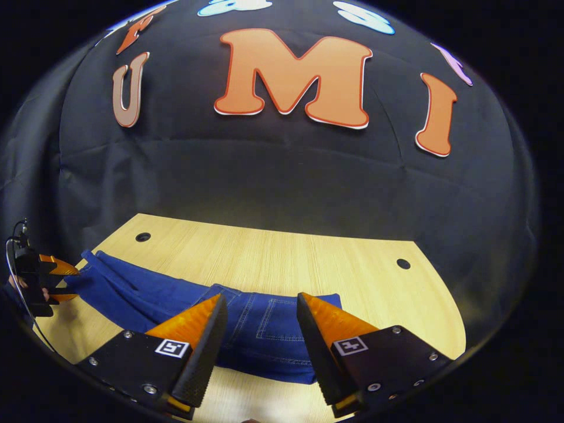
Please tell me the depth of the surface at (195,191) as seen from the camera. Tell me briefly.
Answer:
Somewhere near 55.1 centimeters.
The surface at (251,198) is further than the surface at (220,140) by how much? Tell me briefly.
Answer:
Looks like 11.2 centimeters.
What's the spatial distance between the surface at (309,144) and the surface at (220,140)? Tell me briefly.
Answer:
Estimated: 22.8 centimeters.
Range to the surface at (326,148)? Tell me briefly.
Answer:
44.0 centimeters.
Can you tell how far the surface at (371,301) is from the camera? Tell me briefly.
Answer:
It's 39.0 centimeters away.
